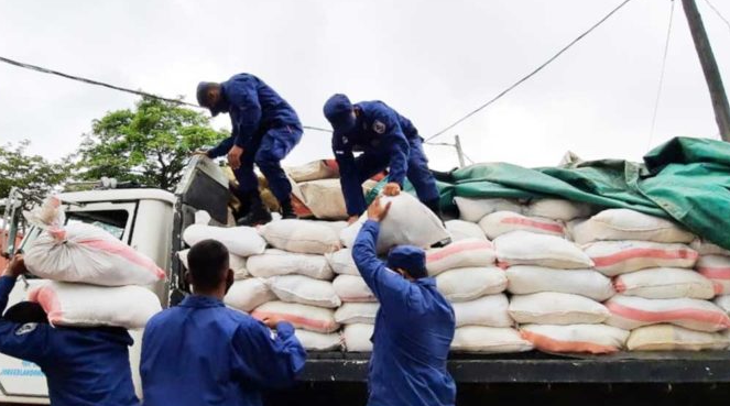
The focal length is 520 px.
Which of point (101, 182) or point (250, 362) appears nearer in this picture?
point (250, 362)

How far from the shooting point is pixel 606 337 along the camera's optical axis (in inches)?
99.4

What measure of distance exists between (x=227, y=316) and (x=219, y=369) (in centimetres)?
18

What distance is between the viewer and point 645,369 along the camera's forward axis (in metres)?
2.42

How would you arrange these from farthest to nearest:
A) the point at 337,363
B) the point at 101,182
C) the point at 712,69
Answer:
the point at 712,69 → the point at 101,182 → the point at 337,363

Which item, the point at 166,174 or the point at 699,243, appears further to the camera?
the point at 166,174

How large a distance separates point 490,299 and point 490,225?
42 cm

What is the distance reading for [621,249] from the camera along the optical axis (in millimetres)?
2644

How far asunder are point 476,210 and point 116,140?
15482mm

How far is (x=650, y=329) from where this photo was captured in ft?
8.48

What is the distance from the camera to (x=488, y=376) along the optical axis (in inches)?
95.7

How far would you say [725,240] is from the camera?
8.32 ft

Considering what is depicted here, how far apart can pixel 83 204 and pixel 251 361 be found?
2.16 meters

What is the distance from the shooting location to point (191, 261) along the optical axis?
1891 millimetres

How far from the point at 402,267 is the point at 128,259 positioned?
48.8 inches

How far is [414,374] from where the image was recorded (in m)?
2.30

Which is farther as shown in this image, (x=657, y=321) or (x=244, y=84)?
(x=244, y=84)

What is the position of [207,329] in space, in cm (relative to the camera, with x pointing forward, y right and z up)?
(180, -55, -44)

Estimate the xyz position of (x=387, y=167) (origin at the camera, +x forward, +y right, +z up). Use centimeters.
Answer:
(358, 15, 24)

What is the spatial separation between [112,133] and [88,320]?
616 inches

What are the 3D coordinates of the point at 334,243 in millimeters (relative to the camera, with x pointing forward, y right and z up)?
(2858, -171, -222)

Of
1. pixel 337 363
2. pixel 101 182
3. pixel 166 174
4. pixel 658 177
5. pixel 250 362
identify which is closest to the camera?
pixel 250 362

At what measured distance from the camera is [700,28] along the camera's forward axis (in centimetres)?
700
